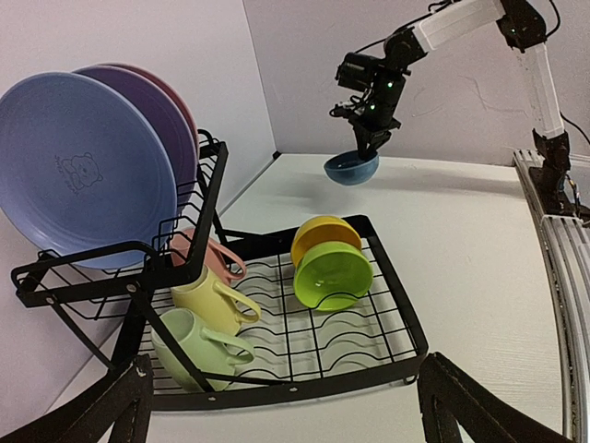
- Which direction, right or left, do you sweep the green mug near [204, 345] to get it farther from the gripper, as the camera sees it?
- left
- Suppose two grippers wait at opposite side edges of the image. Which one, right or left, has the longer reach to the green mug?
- right
